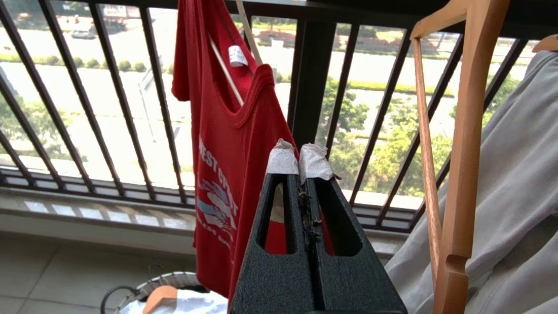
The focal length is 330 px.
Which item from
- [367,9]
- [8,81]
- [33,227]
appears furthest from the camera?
[33,227]

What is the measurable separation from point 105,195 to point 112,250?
0.334 meters

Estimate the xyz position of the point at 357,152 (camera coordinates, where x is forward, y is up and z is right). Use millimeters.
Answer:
(1148, 15, 268)

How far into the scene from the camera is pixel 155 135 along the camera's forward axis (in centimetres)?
117.4

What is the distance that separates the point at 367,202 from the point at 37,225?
1502 mm

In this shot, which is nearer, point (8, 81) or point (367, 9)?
point (367, 9)

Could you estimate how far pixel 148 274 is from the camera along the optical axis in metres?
1.468

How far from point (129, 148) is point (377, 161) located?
92.1 cm

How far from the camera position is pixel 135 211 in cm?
138.0

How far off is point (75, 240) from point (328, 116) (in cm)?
134.1

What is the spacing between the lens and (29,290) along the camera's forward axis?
4.658 ft

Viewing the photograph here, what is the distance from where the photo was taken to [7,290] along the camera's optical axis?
4.677ft

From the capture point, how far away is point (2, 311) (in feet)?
4.458

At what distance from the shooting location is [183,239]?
1.383 m

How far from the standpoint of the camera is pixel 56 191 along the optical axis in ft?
4.610

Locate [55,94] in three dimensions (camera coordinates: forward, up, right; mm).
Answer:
(1096, 215, -766)

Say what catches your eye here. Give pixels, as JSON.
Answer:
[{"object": "wooden hanger", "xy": [454, 149]}]

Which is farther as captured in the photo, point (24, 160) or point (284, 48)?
point (24, 160)
